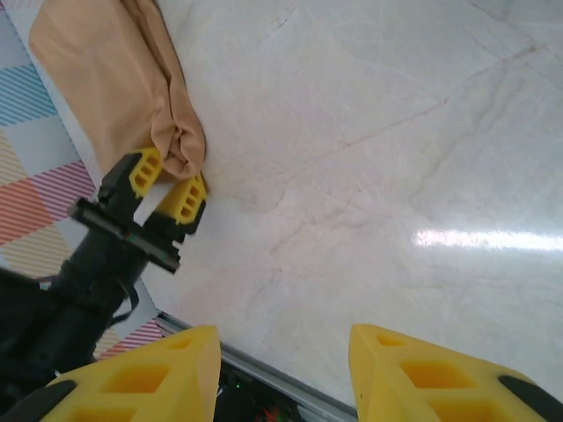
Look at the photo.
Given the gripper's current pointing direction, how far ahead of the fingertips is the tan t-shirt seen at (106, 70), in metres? 0.263
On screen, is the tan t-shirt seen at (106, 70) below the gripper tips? no
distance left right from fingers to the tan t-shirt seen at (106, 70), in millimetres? left: 156
